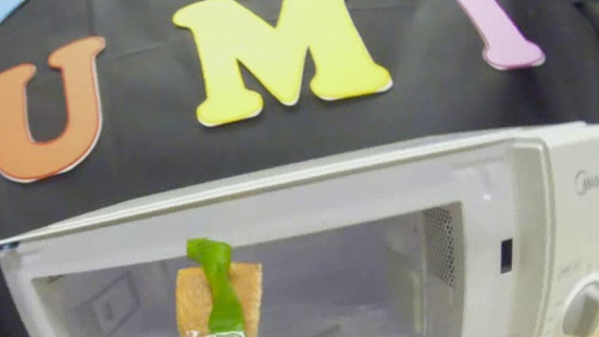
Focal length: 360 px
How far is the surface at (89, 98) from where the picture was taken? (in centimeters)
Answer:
approx. 53.7 centimeters
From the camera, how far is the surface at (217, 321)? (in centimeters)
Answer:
approx. 11.7 centimeters
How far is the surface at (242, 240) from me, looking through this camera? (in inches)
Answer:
approx. 6.8 inches
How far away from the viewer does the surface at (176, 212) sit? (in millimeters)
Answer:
approx. 170 millimeters
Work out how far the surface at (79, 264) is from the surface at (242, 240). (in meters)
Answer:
approx. 0.101 meters
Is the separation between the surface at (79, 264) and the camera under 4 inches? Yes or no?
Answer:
no
